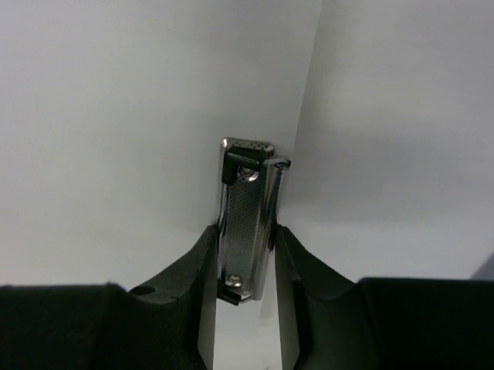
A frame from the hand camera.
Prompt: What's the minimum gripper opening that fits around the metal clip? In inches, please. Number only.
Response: 1.1

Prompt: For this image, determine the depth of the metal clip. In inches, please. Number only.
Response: 5.1

